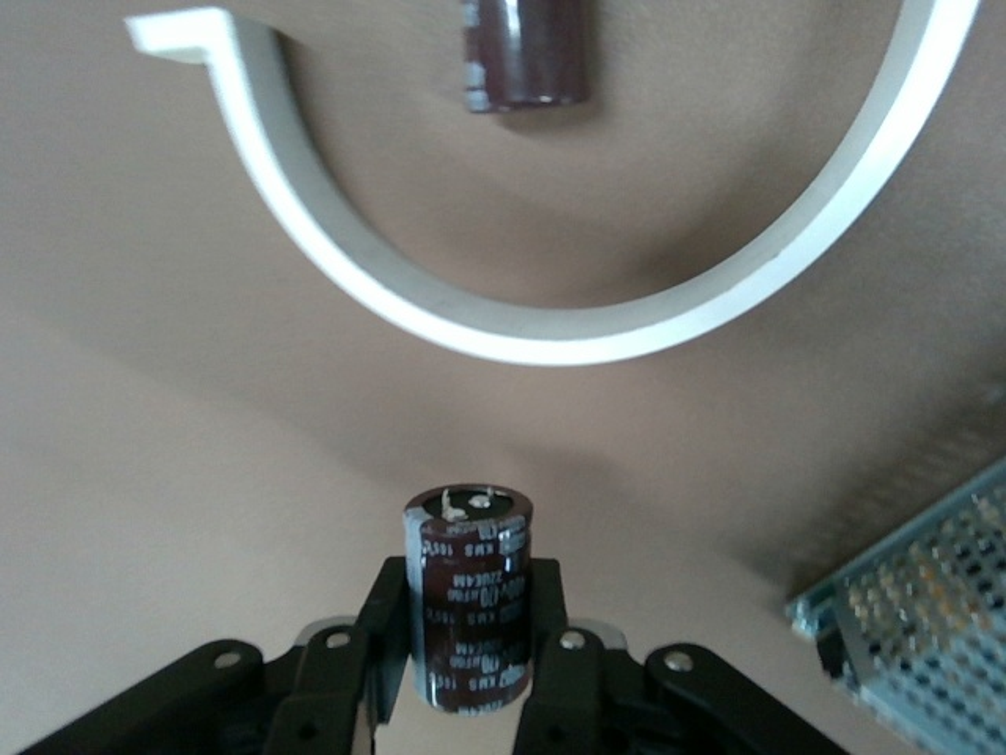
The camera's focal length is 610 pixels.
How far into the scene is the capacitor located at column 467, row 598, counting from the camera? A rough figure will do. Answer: 13 cm
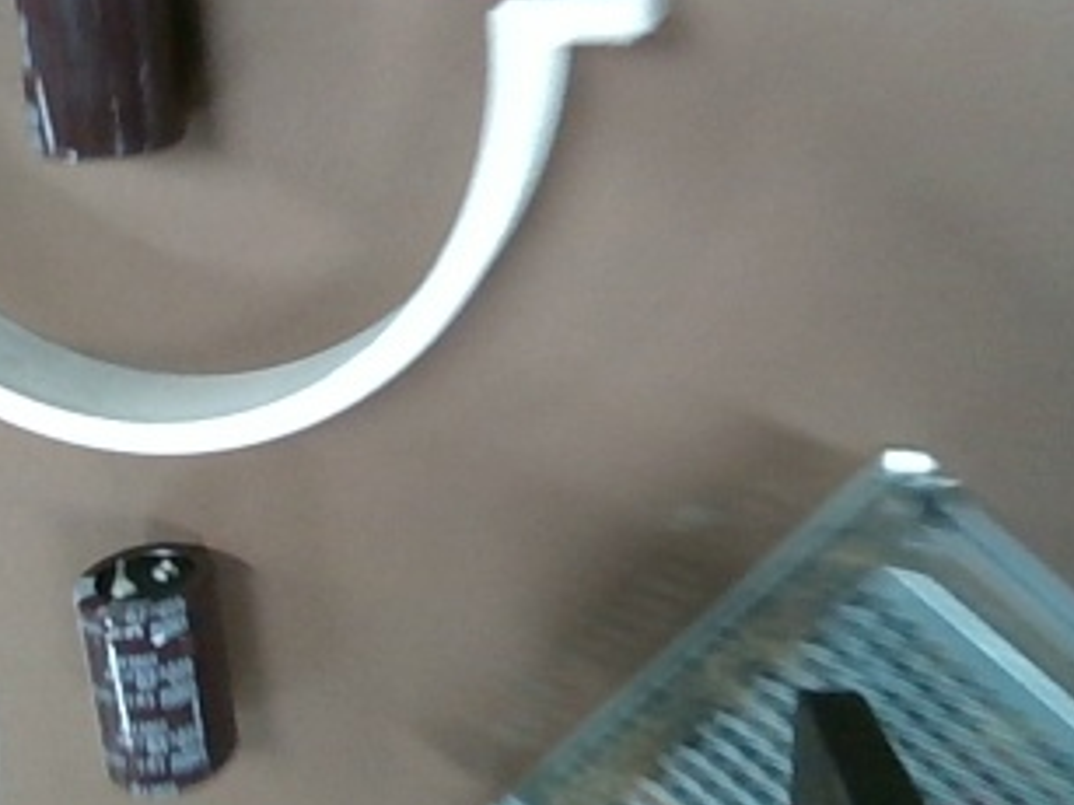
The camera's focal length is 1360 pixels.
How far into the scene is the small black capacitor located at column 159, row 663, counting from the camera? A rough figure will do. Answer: 28 cm
